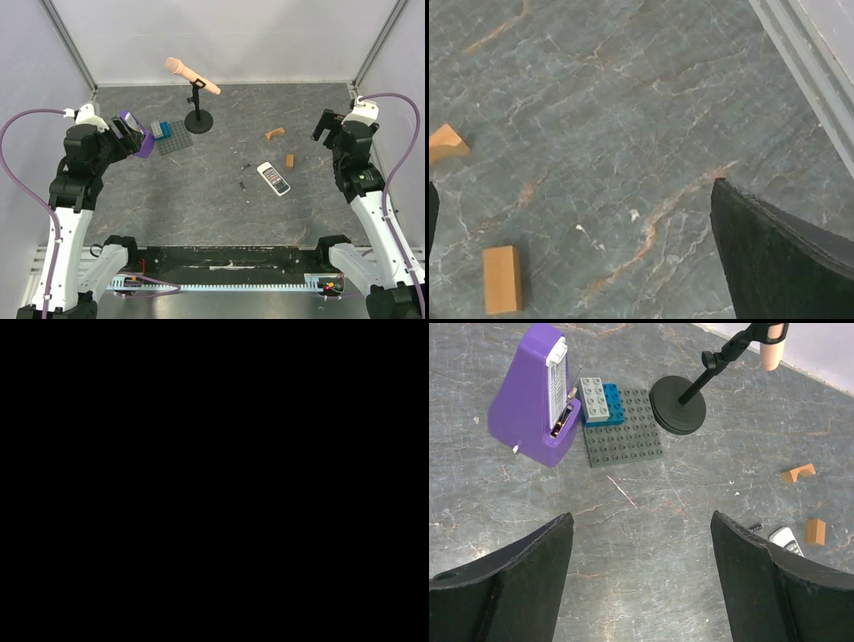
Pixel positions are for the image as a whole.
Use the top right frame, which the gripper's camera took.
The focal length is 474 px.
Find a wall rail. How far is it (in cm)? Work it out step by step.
Pixel: (815, 81)
Endpoints: (802, 89), (840, 65)
Apparent size = √((840 − 802)² + (89 − 65)²) = 45 px
True size ≈ 4.2 cm
Depth = focal length × true size ÷ apparent size = 474 × 4.2 ÷ 45 = 44.2 cm
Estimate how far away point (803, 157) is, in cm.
40.6
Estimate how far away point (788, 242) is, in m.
0.10
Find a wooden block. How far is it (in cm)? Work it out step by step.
Pixel: (501, 279)
Endpoints: (499, 246), (505, 313)
Apparent size = √((505 − 499)² + (313 − 246)²) = 67 px
True size ≈ 5.0 cm
Depth = focal length × true size ÷ apparent size = 474 × 5.0 ÷ 67 = 35.4 cm
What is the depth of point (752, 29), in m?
0.46
